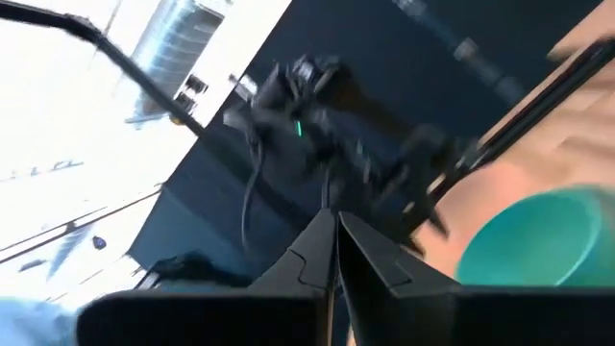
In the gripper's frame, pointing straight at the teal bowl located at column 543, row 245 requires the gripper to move down.
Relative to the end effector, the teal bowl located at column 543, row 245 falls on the right.
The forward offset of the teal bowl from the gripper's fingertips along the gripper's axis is 7.4 inches.
